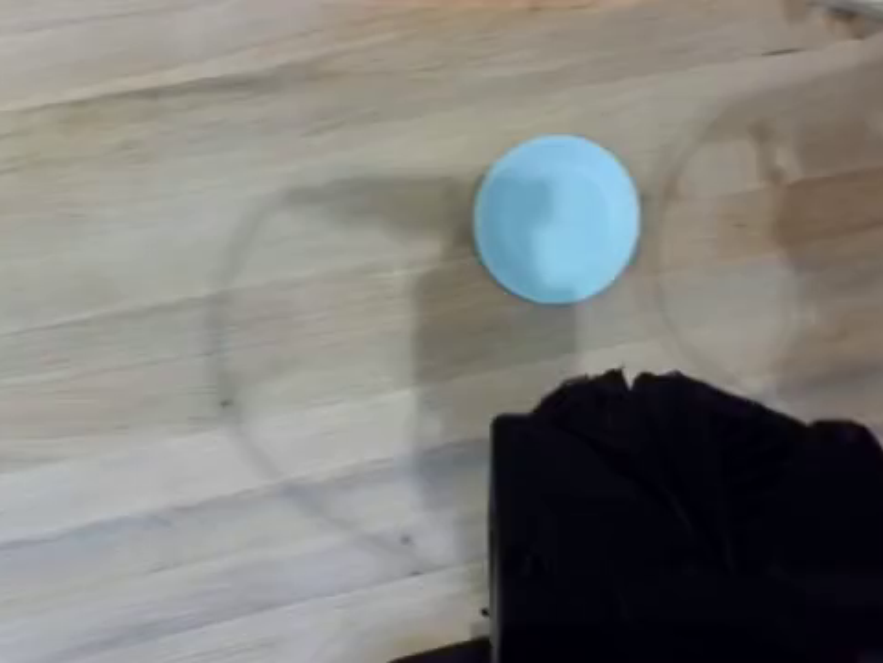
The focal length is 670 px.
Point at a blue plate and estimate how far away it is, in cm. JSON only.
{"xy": [558, 209], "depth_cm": 46.4}
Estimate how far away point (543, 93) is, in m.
0.459
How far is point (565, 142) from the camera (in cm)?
45.7
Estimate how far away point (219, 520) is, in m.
0.470
